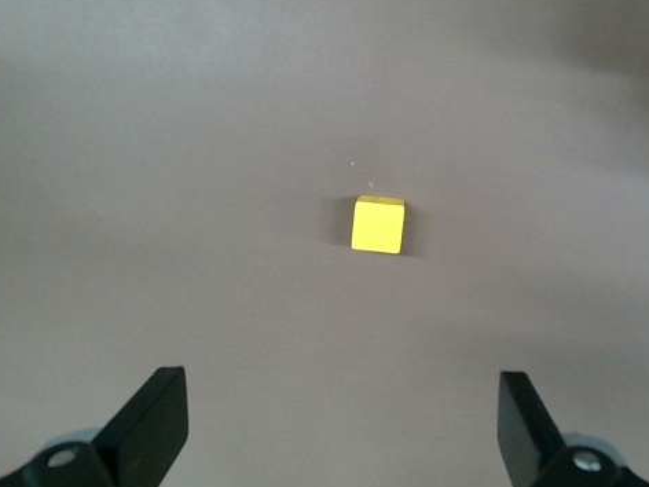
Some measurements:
How wide is the block from the gripper's point of view?
=> approx. 0.052 metres
